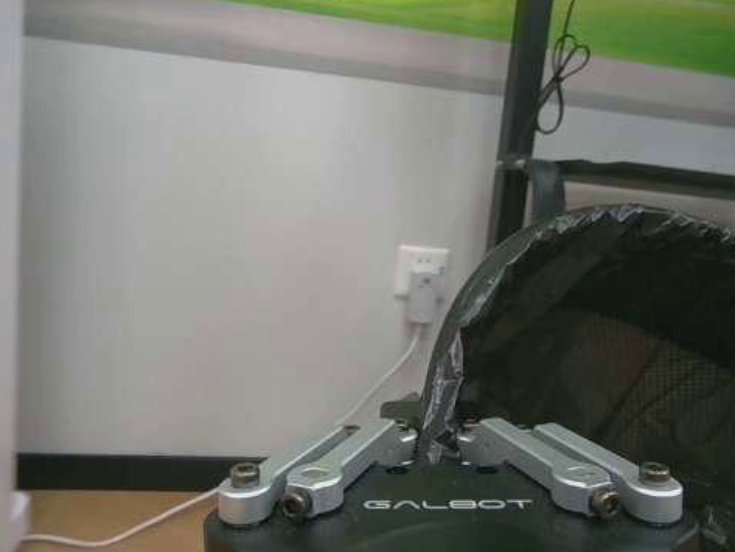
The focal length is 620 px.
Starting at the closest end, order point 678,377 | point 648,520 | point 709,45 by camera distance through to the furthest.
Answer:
1. point 648,520
2. point 678,377
3. point 709,45

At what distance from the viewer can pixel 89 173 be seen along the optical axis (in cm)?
93.0

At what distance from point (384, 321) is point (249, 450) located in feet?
1.02

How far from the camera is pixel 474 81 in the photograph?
0.98 m

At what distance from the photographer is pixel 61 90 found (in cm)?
90.6

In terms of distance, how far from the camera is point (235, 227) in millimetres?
972

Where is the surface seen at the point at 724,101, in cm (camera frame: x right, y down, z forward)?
(63.4, -30.9, 104.4)

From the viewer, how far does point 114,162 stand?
36.70 inches

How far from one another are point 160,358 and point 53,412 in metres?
0.18

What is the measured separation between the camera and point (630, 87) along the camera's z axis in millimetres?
1018

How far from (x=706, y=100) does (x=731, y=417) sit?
95.4 cm

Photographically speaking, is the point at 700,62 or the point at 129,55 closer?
the point at 129,55

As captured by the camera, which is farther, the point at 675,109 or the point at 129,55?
the point at 675,109

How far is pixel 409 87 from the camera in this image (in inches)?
38.17

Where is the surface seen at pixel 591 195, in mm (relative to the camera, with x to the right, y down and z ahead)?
(384, -138, 1028)

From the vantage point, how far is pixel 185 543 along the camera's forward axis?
0.89 m

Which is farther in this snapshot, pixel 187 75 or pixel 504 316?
pixel 187 75

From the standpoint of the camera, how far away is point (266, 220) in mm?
976

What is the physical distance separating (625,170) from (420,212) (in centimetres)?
36.3

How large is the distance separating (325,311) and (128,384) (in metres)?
0.33

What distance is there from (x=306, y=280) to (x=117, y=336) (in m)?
0.31

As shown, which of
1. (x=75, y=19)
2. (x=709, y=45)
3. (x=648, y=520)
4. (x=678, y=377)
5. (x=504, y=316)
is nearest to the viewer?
(x=648, y=520)

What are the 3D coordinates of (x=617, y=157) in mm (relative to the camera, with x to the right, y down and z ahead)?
(435, -205, 1037)
